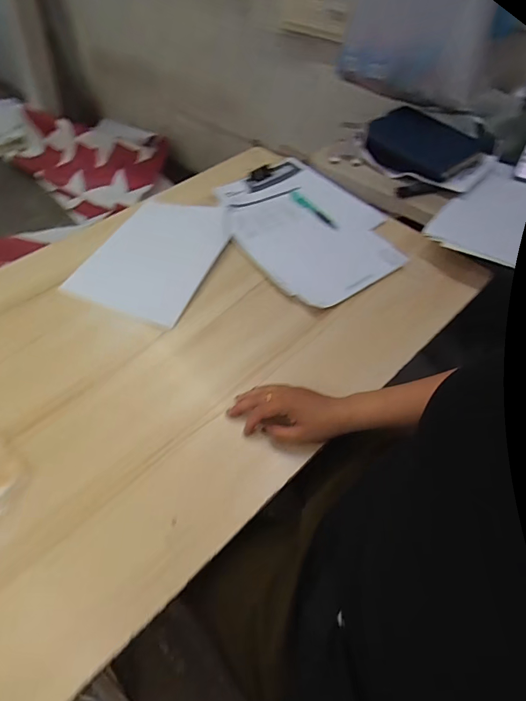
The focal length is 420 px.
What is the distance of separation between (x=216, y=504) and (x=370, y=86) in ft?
2.90

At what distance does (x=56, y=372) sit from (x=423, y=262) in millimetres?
626

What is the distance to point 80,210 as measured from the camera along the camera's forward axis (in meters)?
2.10

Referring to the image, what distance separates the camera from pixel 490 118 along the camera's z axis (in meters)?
0.82

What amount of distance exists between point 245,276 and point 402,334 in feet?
0.90

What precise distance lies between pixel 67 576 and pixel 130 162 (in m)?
2.50

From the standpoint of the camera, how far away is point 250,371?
61.3 cm

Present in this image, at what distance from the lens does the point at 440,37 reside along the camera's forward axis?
0.79m

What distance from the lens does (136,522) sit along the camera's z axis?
48.5 centimetres

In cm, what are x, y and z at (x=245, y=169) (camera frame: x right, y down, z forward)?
(-3.8, -39.3, 91.1)

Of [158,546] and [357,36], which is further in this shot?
[357,36]

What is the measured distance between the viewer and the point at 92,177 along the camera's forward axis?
2523 mm

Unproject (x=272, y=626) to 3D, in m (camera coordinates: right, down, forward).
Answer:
(0.010, 0.281, 0.428)

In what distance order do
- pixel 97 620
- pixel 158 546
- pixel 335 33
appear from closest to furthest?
pixel 97 620
pixel 158 546
pixel 335 33

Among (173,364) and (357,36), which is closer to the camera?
(173,364)

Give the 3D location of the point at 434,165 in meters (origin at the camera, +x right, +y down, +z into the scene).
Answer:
(0.327, -0.354, 0.801)

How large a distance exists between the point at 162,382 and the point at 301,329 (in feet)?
0.74

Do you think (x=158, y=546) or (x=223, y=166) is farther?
(x=223, y=166)

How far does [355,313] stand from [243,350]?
0.620ft

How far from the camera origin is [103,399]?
581 millimetres

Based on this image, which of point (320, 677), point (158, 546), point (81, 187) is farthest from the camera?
point (81, 187)

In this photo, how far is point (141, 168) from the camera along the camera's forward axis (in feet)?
7.24

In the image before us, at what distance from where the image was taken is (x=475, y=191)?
0.76 meters
